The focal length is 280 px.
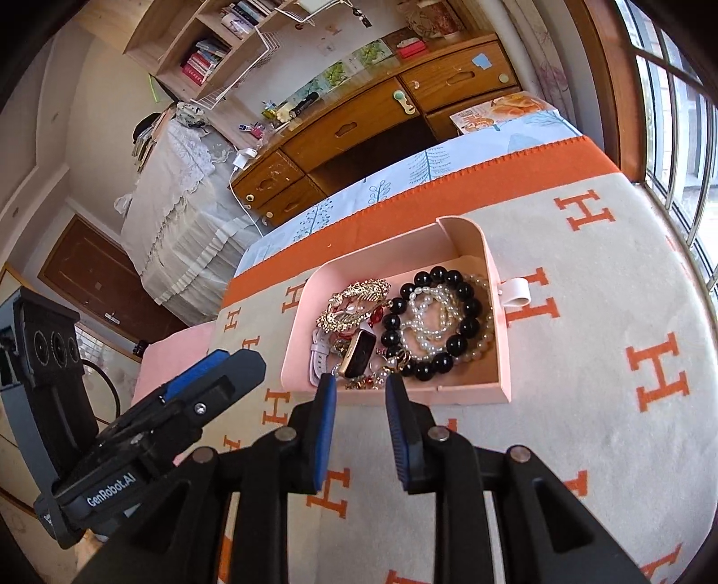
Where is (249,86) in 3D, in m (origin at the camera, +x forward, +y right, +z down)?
(1.004, -0.585, -1.178)

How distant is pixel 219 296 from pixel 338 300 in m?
1.62

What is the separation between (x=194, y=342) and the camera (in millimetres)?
897

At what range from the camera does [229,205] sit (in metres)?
1.15

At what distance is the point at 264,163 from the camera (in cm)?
92.0

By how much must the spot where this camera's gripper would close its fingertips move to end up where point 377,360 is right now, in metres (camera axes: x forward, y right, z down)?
(0.098, 0.014, 0.005)

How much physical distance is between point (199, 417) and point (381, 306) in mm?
176

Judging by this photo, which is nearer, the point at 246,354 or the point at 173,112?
the point at 246,354

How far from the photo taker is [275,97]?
1.07 m

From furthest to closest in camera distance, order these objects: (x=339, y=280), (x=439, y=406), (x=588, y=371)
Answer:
(x=339, y=280) → (x=439, y=406) → (x=588, y=371)

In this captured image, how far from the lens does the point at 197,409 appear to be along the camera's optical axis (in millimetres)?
117

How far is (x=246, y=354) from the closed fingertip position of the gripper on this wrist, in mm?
75

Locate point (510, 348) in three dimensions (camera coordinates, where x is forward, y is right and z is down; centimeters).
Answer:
(17.0, 10.5, 2.7)

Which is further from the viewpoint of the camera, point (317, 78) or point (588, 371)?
point (317, 78)

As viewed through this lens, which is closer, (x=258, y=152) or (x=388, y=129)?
(x=388, y=129)

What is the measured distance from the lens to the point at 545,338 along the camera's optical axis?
157 mm

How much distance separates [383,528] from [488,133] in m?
0.46

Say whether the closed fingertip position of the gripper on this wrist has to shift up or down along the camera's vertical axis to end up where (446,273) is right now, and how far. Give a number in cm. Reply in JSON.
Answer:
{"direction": "up", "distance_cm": 6.5}

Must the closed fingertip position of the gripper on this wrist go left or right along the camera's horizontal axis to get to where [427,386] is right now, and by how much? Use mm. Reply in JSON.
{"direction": "right", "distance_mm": 48}

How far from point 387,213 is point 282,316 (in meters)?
0.19

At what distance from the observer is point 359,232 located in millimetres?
344

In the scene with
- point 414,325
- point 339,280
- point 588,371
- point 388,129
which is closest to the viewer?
point 588,371

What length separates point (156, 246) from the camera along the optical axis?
142.1cm

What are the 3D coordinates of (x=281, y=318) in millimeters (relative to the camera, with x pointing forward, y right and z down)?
(358, -106, 11)

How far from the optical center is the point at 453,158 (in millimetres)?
310

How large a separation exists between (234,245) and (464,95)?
1167mm

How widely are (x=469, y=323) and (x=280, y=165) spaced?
1.01 meters
